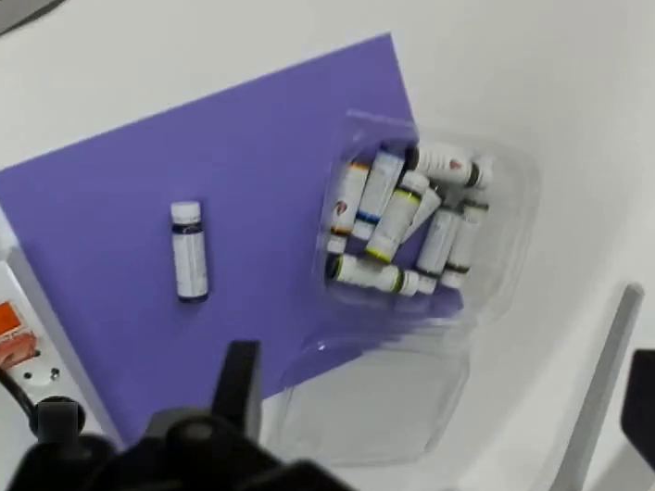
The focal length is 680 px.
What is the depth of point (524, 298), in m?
0.663
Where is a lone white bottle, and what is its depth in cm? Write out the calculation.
Position in the image: (190, 252)
Opposite edges: (184, 201), (194, 301)
Apparent span = sqrt((194 - 184)**2 + (301 - 201)**2) = 100 px
Real span ~ 7.8 cm
Depth = focal length * real span / apparent span = 680 * 7.8 / 100 = 53.0 cm
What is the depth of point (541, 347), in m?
0.688
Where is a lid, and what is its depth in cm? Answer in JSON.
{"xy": [372, 409], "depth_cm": 64.4}
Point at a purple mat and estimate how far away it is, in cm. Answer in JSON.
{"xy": [270, 141], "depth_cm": 53.6}
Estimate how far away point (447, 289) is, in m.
0.630
